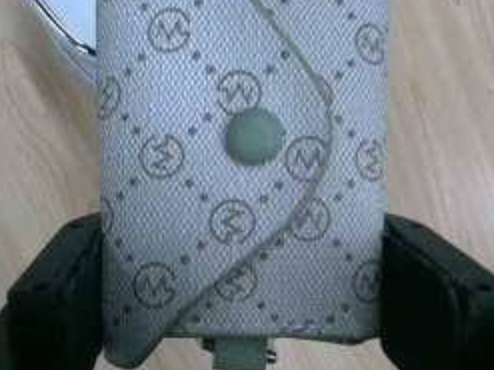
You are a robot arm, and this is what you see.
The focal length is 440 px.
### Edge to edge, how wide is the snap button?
1.1 cm or so.

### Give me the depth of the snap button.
About 7.9 cm from the camera.

